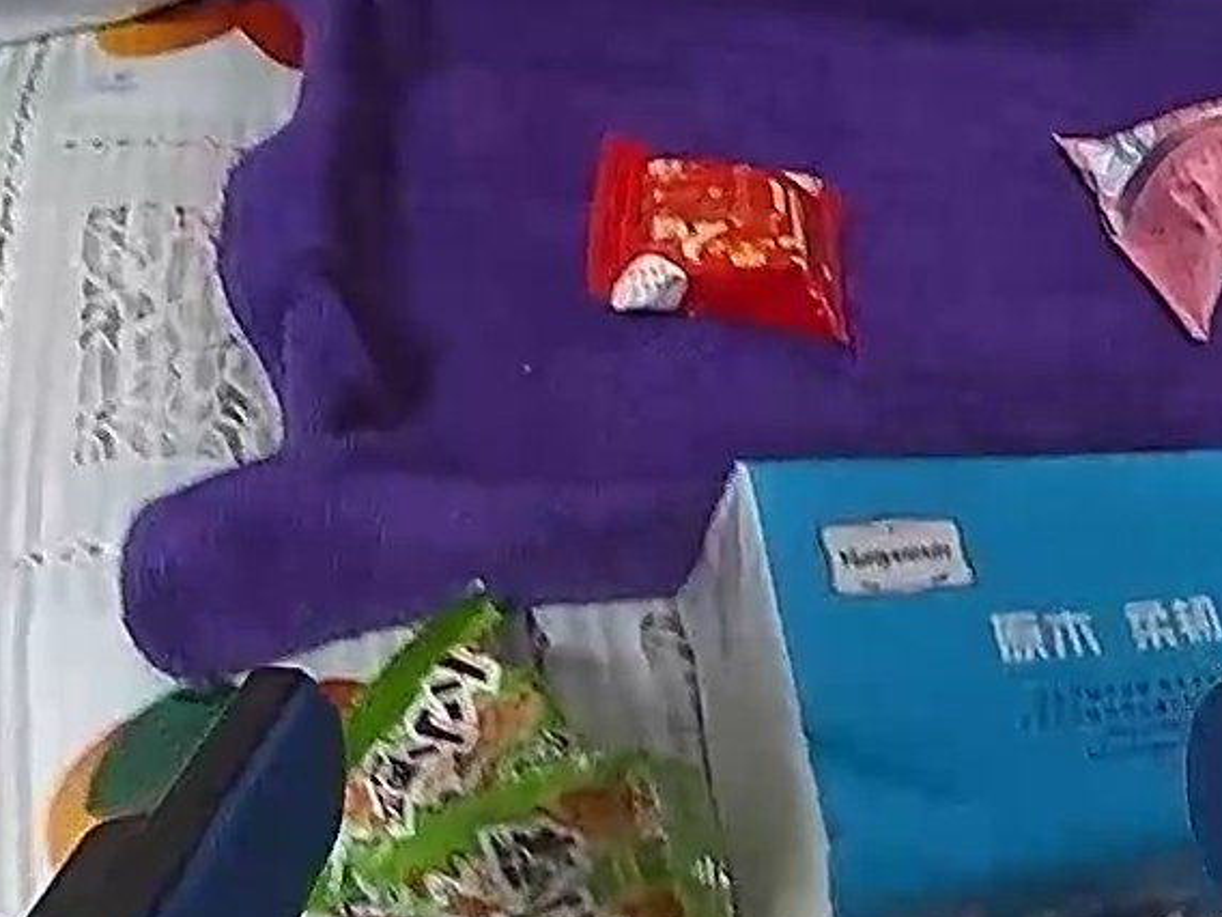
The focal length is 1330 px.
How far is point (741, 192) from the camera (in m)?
0.331
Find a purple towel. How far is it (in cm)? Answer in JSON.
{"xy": [532, 442], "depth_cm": 29.5}
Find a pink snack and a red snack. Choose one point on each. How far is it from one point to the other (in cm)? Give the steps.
Pink snack: pixel (1201, 190), depth ≈ 35.4 cm
Red snack: pixel (711, 237), depth ≈ 32.1 cm
Gap in the image plane ≈ 13.5 cm
Depth gap = 35.4 - 32.1 = 3.3 cm
Distance = √(gap in the image plane² + depth gap²) = √(13.5² + 3.3²) = 13.9 cm
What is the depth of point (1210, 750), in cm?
10.8
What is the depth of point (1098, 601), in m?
0.238
